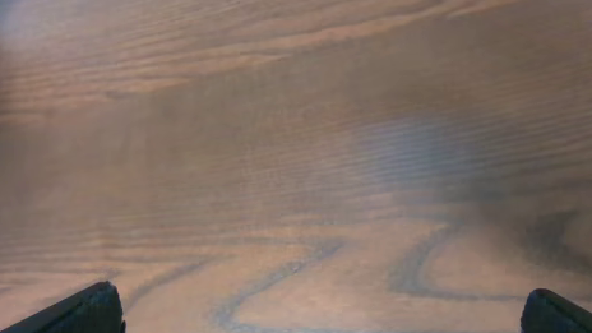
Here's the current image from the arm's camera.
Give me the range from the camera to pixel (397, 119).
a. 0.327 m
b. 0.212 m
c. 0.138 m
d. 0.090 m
a. 0.327 m
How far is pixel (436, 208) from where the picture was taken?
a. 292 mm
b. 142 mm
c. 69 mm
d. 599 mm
a. 292 mm
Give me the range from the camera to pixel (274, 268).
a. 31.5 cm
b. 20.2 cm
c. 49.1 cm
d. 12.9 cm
a. 31.5 cm
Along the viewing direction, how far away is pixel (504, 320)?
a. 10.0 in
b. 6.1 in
a. 10.0 in
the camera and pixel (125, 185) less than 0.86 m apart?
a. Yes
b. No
a. Yes
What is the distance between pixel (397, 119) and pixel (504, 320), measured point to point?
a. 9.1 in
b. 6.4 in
b. 6.4 in
